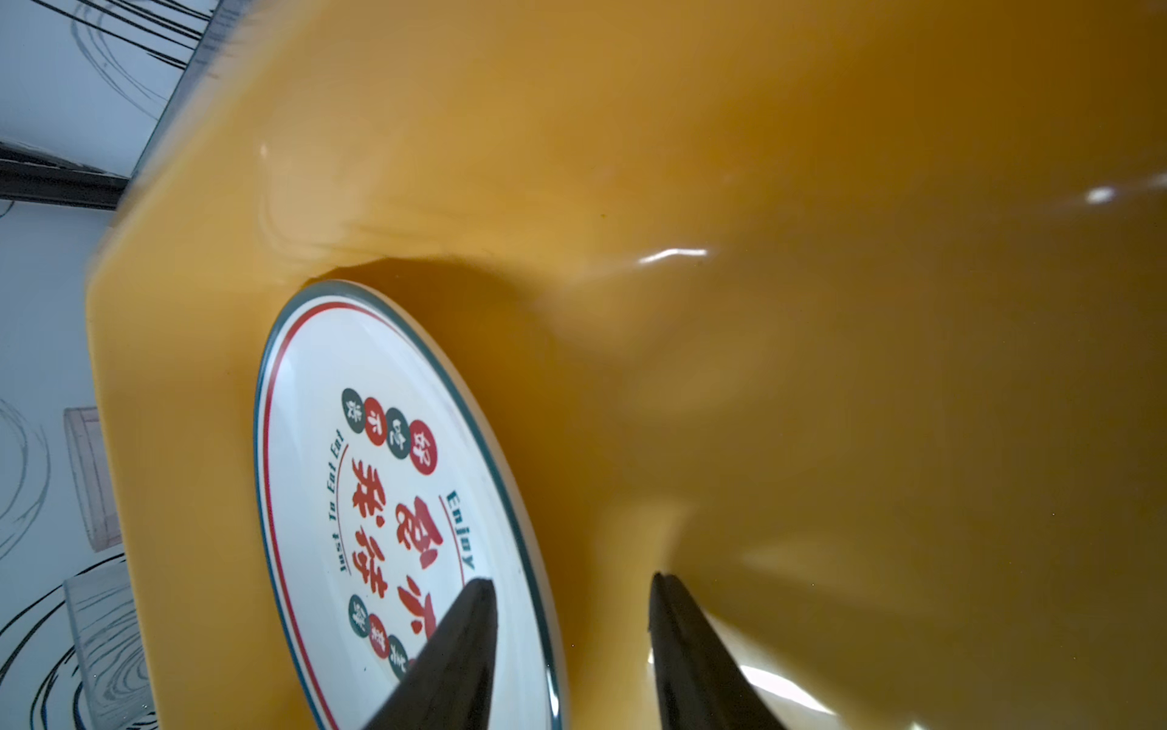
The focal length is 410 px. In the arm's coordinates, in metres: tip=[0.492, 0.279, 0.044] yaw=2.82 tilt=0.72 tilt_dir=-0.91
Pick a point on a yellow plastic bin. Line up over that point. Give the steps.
Yellow plastic bin: at (757, 317)
Going straight down, the gripper lands at: (565, 596)
Gap right in the image: about 0.036 m
Gap up in the image: about 0.060 m
Image right, in the arm's axes = (cos(yaw), sin(yaw)) = (cos(2.82), sin(2.82)) = (-0.949, 0.316)
Image up, in the arm's axes = (-sin(yaw), cos(yaw)) = (-0.316, -0.949)
Move = gap right * image right + gap up * image up = 0.036 * (-0.949, 0.316) + 0.060 * (-0.316, -0.949) = (-0.053, -0.046) m
New position = tip + move = (0.492, 0.279) + (-0.053, -0.046) = (0.439, 0.233) m
Length of the move = sqrt((-0.053)^2 + (-0.046)^2) = 0.070 m
Already lined up (within 0.02 m)? 0.070 >= 0.02, so no
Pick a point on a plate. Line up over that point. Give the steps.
Plate: at (353, 493)
Going straight down, the gripper lands at: (565, 596)
Gap right in the image: about -0.122 m
Gap up in the image: about -0.009 m (measured parallel to the ground, though from here the point appears above the landing spot)
Image right, in the arm's axes = (cos(yaw), sin(yaw)) = (cos(2.82), sin(2.82)) = (-0.949, 0.316)
Image up, in the arm's axes = (-sin(yaw), cos(yaw)) = (-0.316, -0.949)
Move = gap right * image right + gap up * image up = -0.122 * (-0.949, 0.316) + (-0.009) * (-0.316, -0.949) = (0.119, -0.030) m
New position = tip + move = (0.492, 0.279) + (0.119, -0.030) = (0.611, 0.249) m
Length of the move = sqrt(0.119^2 + (-0.030)^2) = 0.123 m
Already lined up (within 0.02 m)? 0.123 >= 0.02, so no
